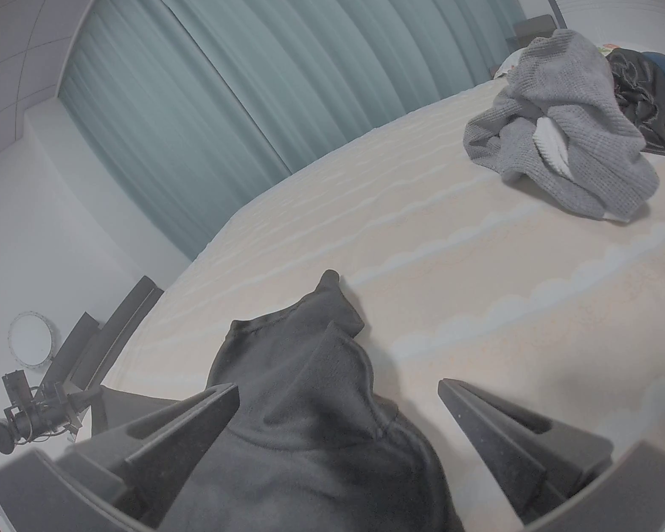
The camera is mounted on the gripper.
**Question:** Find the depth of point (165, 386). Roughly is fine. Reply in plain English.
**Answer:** From where the picture was taken, point (165, 386) is about 25 centimeters away.

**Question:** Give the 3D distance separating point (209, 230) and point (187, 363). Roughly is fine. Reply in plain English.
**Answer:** The 3D distance between point (209, 230) and point (187, 363) comes to 180 centimeters.

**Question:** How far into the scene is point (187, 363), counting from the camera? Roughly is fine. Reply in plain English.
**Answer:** Seen from the camera, point (187, 363) lies at a depth of 26 centimeters.

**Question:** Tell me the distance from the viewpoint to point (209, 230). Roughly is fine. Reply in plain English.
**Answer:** From the viewpoint of this photo, point (209, 230) is 176 centimeters away.

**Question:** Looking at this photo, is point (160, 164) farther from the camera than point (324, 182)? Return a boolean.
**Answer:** True

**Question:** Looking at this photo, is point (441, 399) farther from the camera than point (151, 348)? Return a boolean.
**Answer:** False

